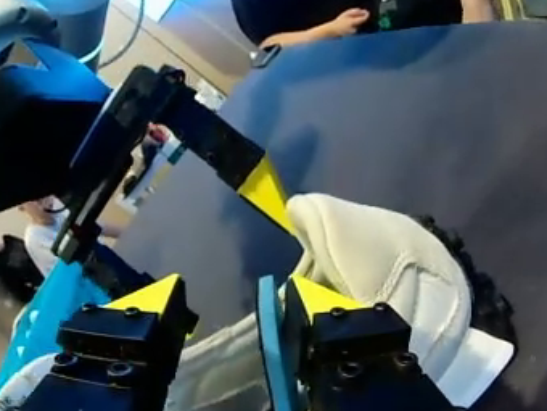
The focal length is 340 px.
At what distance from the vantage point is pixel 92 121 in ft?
0.510

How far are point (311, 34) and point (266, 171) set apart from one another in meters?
0.993

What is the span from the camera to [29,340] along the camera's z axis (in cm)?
36.4

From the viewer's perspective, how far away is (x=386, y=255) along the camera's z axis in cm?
10.9

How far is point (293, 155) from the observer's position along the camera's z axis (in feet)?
1.391

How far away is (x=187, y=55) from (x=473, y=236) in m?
2.220

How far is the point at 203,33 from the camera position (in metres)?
1.871

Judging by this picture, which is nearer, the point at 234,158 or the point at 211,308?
the point at 234,158

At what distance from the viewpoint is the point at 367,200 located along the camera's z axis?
0.910ft

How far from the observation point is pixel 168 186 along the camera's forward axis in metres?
0.855

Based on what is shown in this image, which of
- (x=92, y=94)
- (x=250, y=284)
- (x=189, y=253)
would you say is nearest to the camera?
(x=92, y=94)

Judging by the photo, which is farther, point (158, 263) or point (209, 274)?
point (158, 263)

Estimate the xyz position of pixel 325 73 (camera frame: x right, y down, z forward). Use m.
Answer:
(0.084, -0.200, 0.493)

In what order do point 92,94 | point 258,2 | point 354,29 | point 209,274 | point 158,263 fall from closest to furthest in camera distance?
1. point 92,94
2. point 209,274
3. point 158,263
4. point 354,29
5. point 258,2

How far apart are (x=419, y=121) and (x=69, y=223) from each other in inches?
11.03

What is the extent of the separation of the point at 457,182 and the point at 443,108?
80mm

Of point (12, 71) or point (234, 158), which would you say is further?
point (234, 158)

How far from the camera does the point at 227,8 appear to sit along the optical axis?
5.523 feet

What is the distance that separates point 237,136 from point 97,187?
0.087 metres

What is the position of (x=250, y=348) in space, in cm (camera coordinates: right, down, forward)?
(-0.9, 6.8, 15.0)

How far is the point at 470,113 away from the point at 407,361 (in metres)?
0.223

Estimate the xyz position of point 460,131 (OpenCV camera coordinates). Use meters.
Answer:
(0.146, -0.050, 0.230)

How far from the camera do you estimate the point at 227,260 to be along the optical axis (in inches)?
15.67
